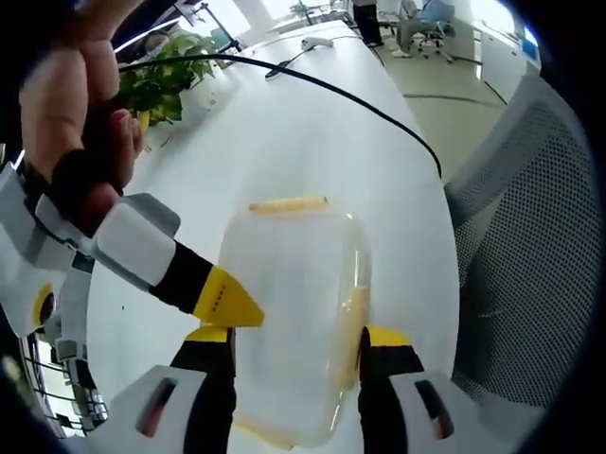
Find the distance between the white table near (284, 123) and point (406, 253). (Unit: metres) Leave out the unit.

0.303

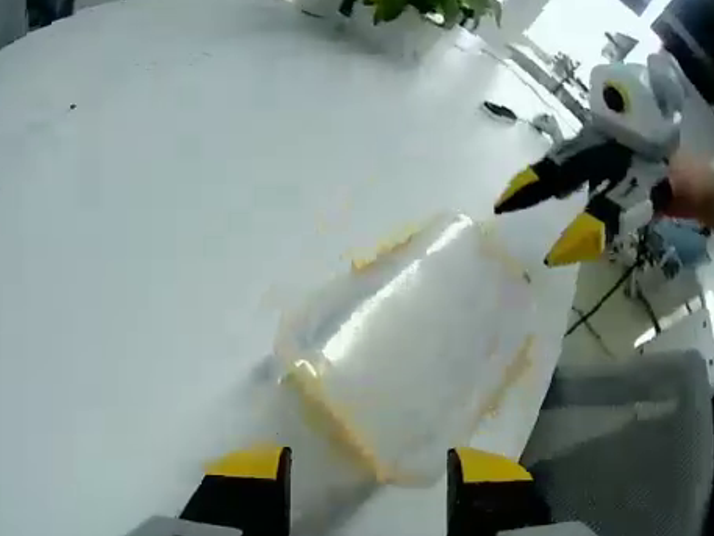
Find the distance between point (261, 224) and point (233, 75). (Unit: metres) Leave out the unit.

0.265

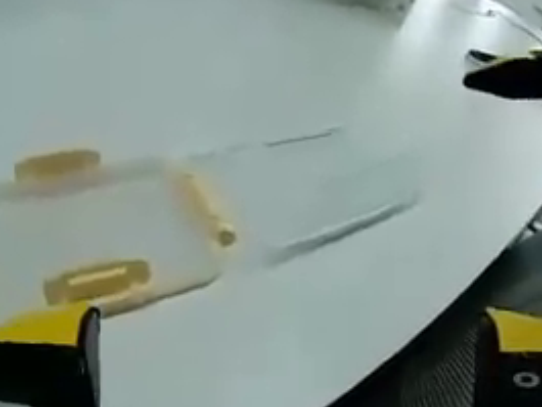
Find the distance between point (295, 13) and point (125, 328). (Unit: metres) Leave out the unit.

0.607

